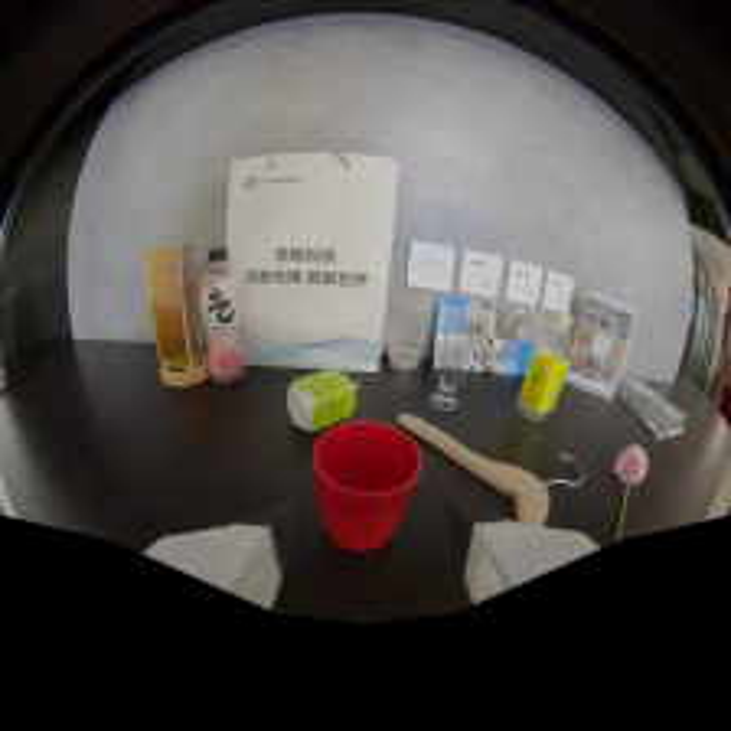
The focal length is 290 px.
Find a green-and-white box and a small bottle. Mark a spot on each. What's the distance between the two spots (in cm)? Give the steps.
Green-and-white box: pixel (321, 399), depth ≈ 31.6 cm
Small bottle: pixel (220, 324), depth ≈ 37.4 cm
Offset in the image plane ≈ 18.9 cm
Depth offset = 37.4 - 31.6 = 5.8 cm
Straight-line distance = √(offset in the image plane² + depth offset²) = √(18.9² + 5.8²) = 19.8 cm
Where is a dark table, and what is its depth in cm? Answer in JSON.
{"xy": [132, 442], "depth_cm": 25.9}
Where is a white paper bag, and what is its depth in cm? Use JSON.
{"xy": [311, 246], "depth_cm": 38.8}
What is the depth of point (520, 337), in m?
0.537
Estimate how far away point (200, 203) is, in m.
0.427
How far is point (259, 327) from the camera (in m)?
0.446
